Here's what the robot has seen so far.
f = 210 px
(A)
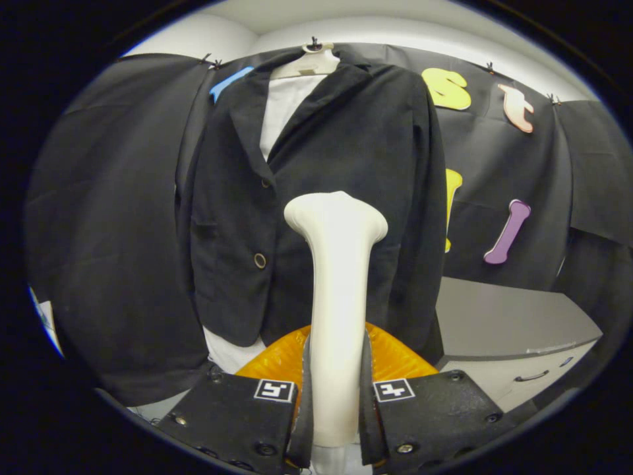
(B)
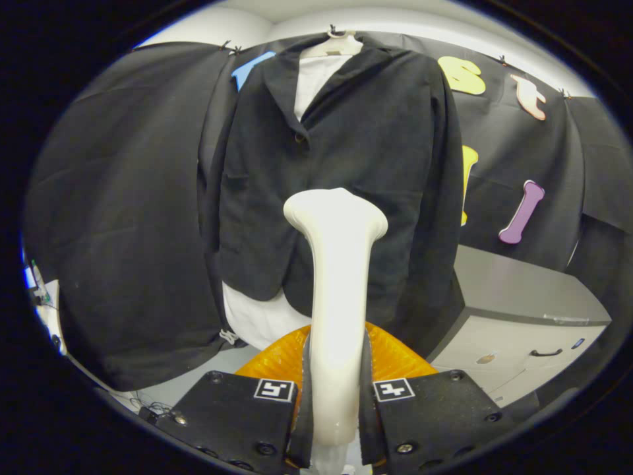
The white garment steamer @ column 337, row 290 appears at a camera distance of 5in.
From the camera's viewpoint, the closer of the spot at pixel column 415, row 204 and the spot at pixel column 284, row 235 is the spot at pixel column 415, row 204.
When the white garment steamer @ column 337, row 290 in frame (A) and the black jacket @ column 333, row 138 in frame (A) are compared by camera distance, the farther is the black jacket.
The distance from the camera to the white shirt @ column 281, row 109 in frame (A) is 11in.
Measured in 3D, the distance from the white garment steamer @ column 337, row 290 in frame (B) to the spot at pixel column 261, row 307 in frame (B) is 12in.
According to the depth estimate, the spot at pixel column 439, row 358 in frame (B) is 10in from the camera.
